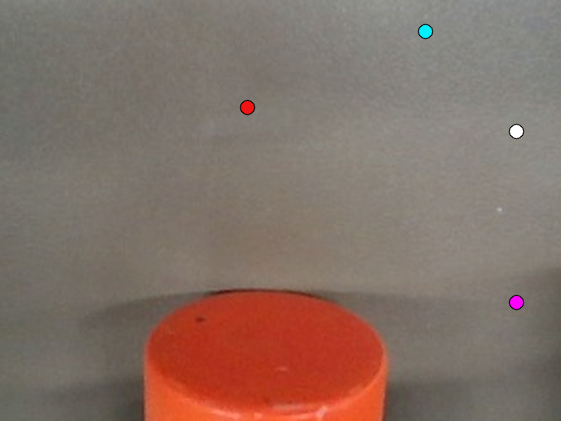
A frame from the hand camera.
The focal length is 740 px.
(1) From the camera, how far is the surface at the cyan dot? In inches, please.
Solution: 6
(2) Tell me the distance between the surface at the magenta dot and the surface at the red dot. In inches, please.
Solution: 3
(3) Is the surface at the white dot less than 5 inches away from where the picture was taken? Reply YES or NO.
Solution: NO
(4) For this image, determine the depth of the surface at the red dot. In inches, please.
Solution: 6
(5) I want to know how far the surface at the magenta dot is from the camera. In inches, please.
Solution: 7
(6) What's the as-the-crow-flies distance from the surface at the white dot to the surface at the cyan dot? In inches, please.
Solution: 1
